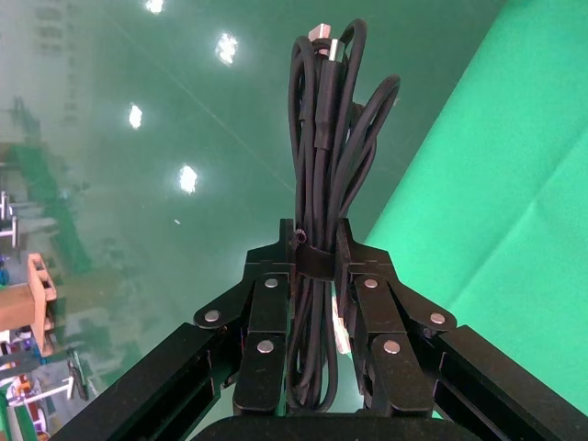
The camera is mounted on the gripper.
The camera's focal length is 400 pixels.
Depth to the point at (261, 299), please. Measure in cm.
around 11.4 centimeters
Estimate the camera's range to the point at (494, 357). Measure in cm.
around 9.4 centimeters
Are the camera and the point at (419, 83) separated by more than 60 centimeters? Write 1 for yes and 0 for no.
0
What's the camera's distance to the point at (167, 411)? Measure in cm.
around 8.7 centimeters
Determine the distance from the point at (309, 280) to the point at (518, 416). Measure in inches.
around 3.6 inches
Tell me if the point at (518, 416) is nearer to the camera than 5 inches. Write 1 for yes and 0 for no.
1
